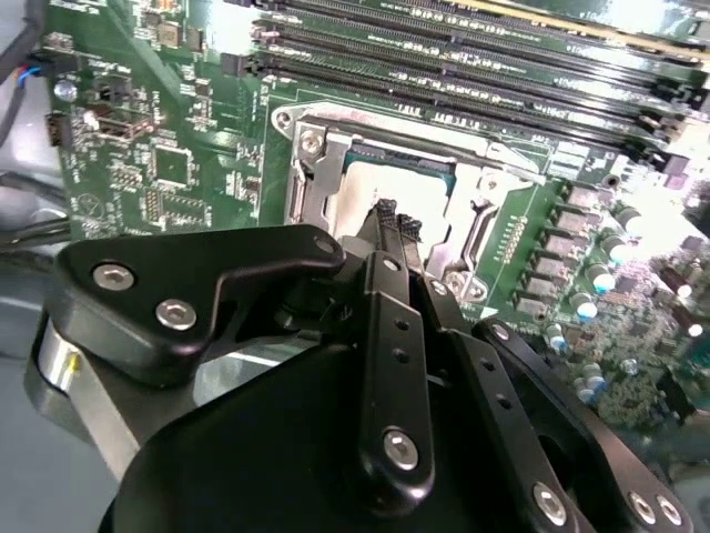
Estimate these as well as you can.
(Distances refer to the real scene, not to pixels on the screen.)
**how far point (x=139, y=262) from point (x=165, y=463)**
Somewhere around 3.8 cm.

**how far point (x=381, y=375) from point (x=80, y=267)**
Somewhere around 5.2 cm.

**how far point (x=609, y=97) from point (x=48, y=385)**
Somewhere around 17.6 cm.

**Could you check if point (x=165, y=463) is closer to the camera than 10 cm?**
Yes

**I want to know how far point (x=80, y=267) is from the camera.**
Roughly 7.1 cm from the viewpoint.

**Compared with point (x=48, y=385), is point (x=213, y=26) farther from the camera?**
Yes

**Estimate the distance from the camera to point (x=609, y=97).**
That's 14.8 cm.

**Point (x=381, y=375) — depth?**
Approximately 7.4 cm.

